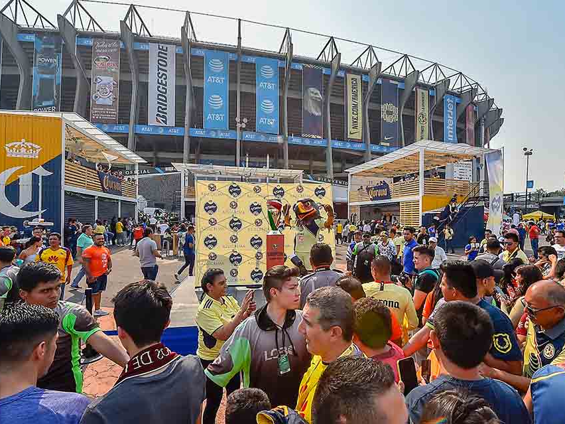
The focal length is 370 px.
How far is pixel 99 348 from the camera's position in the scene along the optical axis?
2.56 m

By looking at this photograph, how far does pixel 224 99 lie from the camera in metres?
37.6

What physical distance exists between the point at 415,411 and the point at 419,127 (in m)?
47.8

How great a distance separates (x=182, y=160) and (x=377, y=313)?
43.5 m

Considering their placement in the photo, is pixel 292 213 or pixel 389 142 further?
pixel 389 142

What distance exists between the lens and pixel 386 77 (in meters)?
44.2

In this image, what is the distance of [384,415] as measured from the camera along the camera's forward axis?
1098 millimetres

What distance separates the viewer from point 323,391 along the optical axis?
1.17 meters

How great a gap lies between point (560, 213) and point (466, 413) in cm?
6942

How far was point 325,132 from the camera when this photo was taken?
4250 centimetres

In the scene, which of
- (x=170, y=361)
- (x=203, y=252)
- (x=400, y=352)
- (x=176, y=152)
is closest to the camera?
(x=170, y=361)

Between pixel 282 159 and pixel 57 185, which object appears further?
pixel 282 159

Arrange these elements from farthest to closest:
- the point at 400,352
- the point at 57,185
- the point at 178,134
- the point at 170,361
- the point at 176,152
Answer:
the point at 176,152 > the point at 178,134 > the point at 57,185 > the point at 400,352 > the point at 170,361

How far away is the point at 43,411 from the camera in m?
1.63

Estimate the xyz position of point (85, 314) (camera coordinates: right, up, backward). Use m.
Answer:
(-1.39, -0.73, -2.77)

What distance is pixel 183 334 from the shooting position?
530cm

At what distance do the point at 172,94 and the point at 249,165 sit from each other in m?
11.4

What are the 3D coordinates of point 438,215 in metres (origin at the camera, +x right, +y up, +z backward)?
(9.33, -0.23, -21.48)

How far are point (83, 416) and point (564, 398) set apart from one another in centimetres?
211

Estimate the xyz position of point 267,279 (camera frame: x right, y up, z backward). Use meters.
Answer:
(-0.10, -0.48, -2.69)

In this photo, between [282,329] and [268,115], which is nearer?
[282,329]

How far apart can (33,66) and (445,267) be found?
43.6 m

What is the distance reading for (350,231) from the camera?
22.0 m
